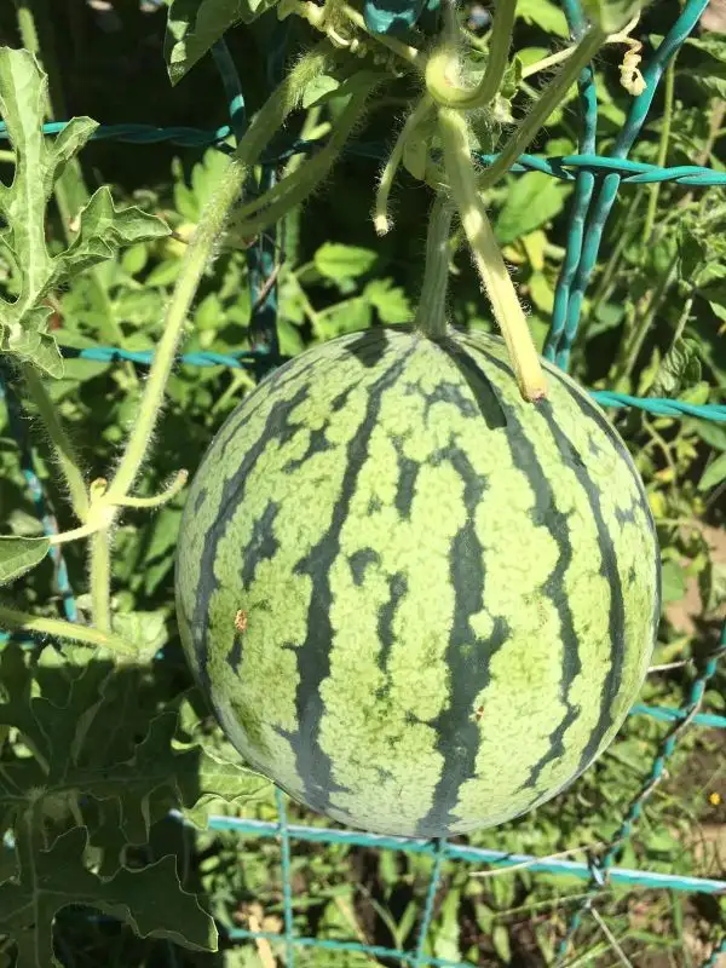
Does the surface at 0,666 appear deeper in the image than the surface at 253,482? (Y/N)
Y
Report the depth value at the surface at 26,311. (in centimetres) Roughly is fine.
45
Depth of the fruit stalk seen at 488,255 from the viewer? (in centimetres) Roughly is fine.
42
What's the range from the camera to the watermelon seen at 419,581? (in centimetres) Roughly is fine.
44
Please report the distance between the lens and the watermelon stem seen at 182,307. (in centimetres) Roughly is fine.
48
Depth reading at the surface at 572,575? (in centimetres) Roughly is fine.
45
